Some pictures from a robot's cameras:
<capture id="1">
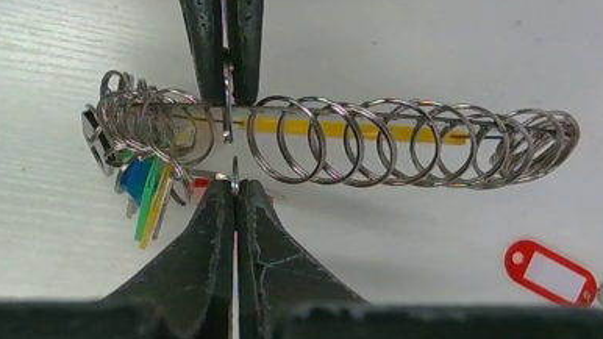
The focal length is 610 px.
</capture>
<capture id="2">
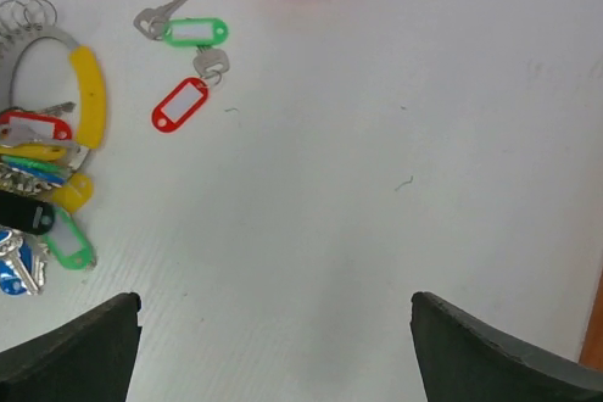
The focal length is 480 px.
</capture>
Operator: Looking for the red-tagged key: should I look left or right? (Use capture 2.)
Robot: left
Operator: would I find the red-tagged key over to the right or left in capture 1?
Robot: right
